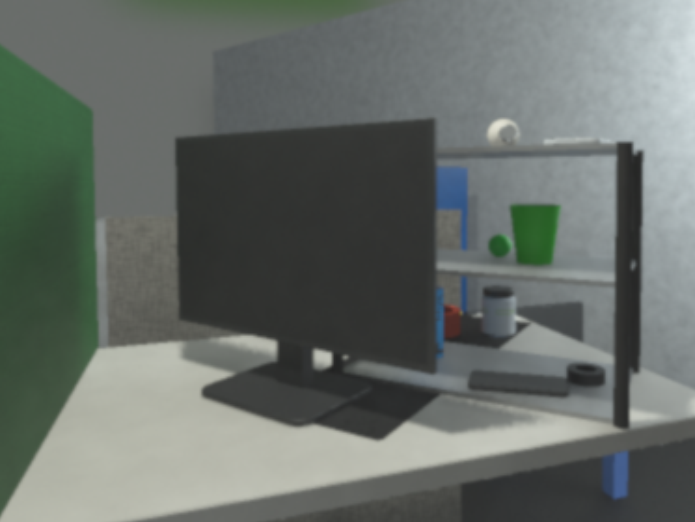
- Of the monitor at (312,256) and the jar at (498,312), which lies nearer to the camera?
= monitor
- Of the spot at (448,239) and the spot at (595,263), which lies nearer to the camera?
= spot at (595,263)
- Of the spot at (487,496) and the spot at (207,192), which lies nearer to the camera?
= spot at (207,192)
- Of the cup at (535,232) and the spot at (110,306), which lies nearer to the camera?
= cup at (535,232)
- Of the spot at (118,459) and the phone at (518,383), which lies nearer to the camera?
= spot at (118,459)
- What depth does the camera see the spot at (155,392) at (cm)? Number only.
= 91.6
- Quick check: how far is the spot at (487,496) from the monitor at (312,256) (cm)? Number only.
= 170.6
